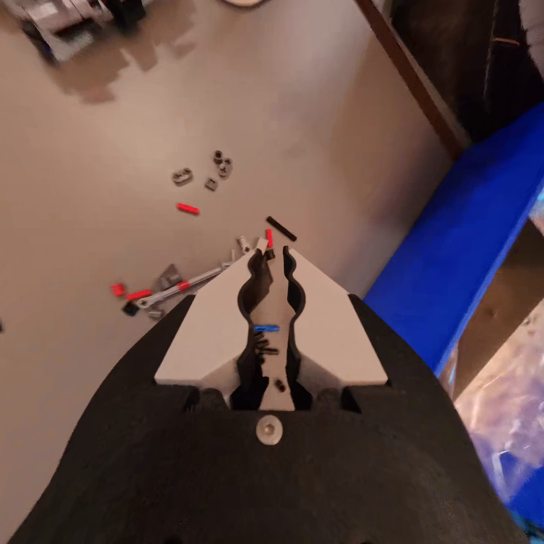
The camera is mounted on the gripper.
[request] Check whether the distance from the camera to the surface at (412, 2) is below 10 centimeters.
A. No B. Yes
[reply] A.
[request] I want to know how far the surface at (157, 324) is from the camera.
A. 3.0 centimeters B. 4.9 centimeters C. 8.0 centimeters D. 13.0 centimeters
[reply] C.
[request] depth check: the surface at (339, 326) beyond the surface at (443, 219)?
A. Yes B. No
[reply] B.
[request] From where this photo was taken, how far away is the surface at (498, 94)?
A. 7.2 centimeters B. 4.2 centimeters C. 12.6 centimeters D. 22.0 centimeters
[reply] D.
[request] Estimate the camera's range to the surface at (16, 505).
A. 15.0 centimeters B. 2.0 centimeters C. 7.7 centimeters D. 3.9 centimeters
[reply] A.
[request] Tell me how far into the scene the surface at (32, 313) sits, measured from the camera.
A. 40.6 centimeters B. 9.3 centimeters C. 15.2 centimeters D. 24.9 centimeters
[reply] C.
